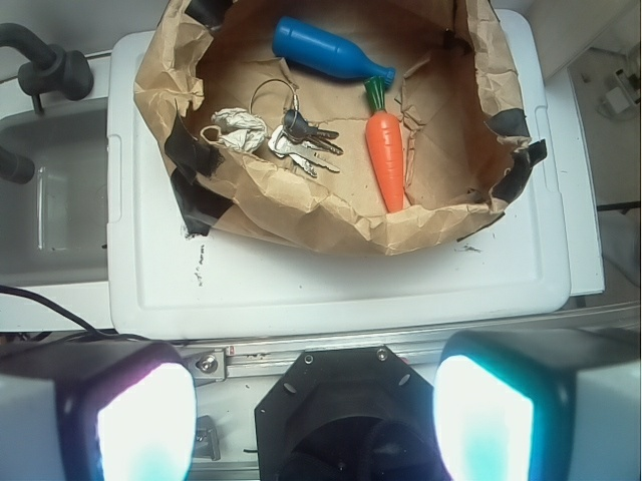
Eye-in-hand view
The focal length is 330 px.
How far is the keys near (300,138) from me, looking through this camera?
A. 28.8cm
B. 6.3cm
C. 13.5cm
A
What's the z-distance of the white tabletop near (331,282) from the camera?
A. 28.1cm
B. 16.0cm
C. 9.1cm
A
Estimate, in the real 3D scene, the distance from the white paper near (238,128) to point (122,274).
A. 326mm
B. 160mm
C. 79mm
B
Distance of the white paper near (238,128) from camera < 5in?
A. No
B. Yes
A
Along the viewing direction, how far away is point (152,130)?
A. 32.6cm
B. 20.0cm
B
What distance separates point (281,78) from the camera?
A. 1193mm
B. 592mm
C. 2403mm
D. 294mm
D
